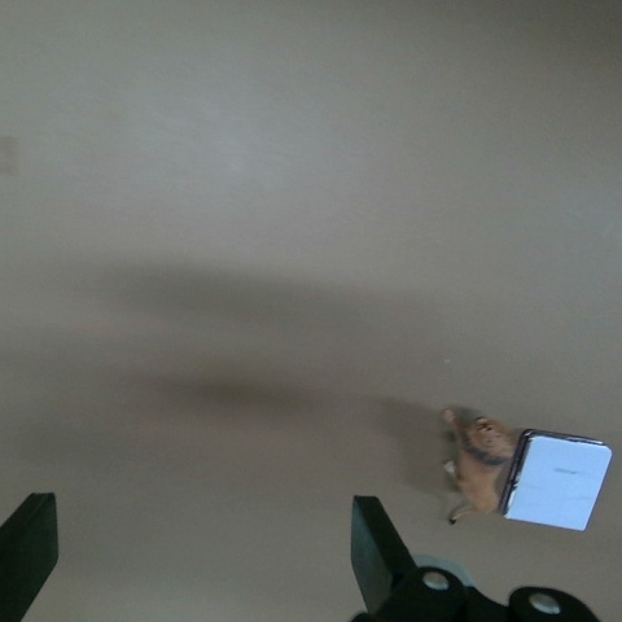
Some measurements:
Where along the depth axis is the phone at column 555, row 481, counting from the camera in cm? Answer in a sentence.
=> I'd estimate 44.3 cm.
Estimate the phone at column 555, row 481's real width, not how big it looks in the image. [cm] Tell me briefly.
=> Close to 8.3 cm.
